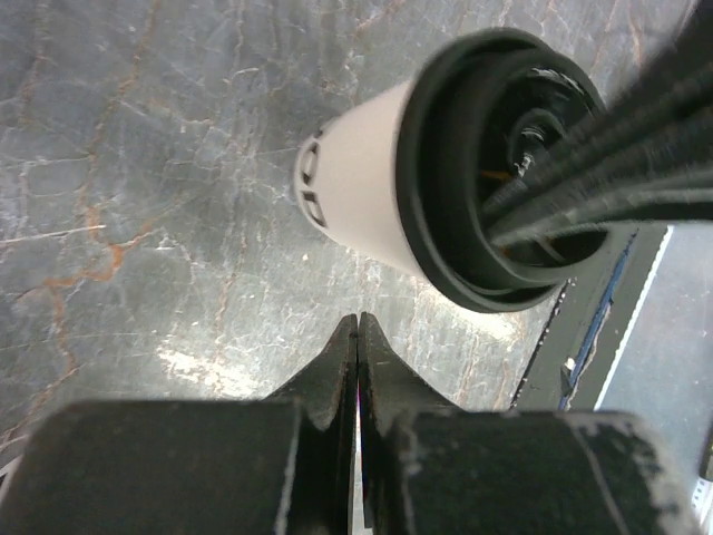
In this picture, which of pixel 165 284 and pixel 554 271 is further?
pixel 165 284

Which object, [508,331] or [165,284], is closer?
[165,284]

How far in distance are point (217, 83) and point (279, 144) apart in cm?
3.8

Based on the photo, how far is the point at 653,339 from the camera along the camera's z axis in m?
0.460

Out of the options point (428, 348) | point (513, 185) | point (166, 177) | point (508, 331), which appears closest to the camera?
point (513, 185)

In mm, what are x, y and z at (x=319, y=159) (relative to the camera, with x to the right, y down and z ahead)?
(-19, -46, 186)

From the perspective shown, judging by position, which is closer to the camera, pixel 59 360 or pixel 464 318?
pixel 59 360

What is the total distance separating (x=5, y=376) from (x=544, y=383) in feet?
1.166

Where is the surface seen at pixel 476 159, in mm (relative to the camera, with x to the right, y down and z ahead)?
(30, -29, 117)

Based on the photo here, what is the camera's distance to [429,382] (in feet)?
0.960

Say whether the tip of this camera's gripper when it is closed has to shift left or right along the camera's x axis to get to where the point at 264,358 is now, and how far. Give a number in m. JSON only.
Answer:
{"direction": "left", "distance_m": 0.049}

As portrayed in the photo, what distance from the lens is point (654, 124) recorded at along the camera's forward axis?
89 millimetres

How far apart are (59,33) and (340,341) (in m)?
0.157

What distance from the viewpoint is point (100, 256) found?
0.179 metres

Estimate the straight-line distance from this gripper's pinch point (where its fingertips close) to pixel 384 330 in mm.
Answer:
118

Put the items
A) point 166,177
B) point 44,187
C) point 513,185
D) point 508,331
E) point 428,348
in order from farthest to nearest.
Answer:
point 508,331, point 428,348, point 166,177, point 44,187, point 513,185

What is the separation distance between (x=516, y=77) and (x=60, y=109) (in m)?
0.164

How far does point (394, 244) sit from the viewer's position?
0.140 m

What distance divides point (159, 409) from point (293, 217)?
192 millimetres

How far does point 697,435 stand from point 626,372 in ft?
0.806

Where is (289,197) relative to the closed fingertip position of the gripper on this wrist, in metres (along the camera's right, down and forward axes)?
(-0.035, -0.054, 0.070)

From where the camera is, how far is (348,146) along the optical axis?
15.9 centimetres

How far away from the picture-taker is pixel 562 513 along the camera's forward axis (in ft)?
0.095

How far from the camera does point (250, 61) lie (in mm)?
199

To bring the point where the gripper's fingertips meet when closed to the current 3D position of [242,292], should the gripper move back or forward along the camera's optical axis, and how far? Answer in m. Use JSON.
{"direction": "forward", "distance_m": 0.064}

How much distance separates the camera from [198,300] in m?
0.203

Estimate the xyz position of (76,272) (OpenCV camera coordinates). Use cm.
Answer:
(-11.6, 0.1, 17.5)
